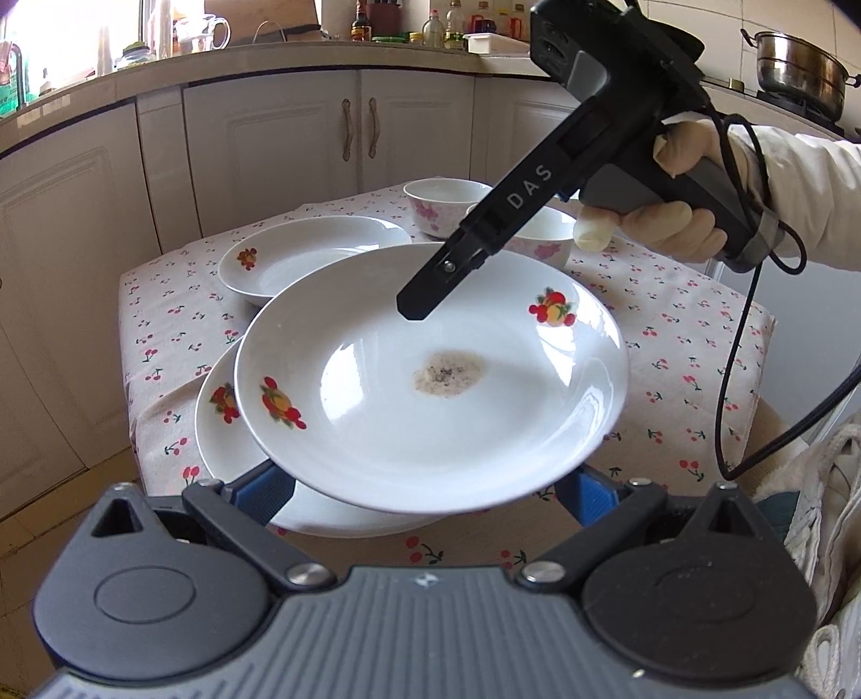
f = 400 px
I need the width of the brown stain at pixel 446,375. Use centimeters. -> roughly 3.2cm
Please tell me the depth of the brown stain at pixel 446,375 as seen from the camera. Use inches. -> roughly 7.3in
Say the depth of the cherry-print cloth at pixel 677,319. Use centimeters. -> roughly 32.2cm
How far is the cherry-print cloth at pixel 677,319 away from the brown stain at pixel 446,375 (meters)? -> roughly 0.267m
